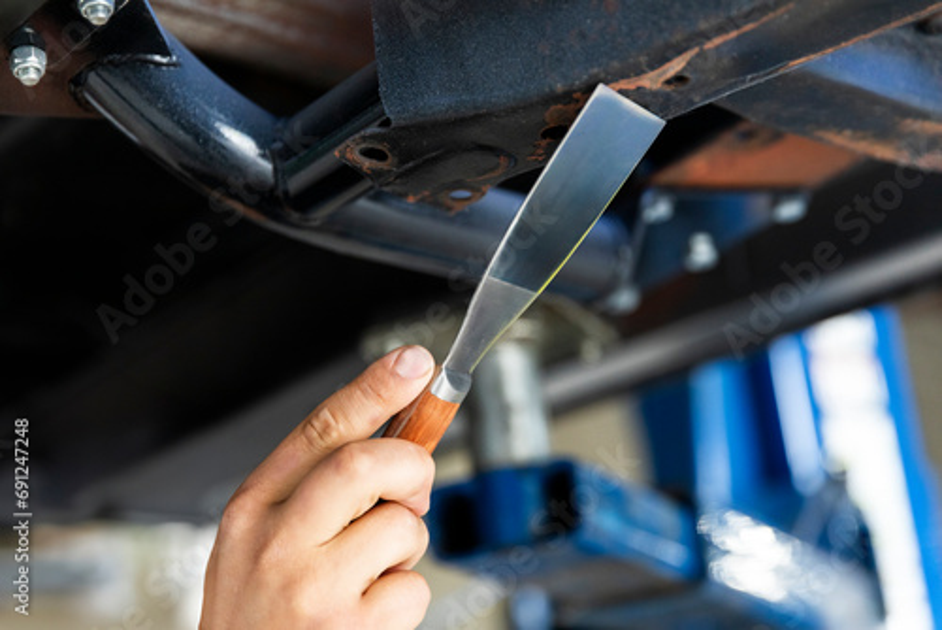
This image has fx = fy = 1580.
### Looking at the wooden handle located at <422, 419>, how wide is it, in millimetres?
About 19 mm

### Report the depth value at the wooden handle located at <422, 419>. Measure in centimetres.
About 61 cm

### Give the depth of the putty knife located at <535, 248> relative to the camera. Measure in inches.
About 23 in

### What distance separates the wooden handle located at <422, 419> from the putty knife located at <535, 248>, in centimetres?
About 8 cm

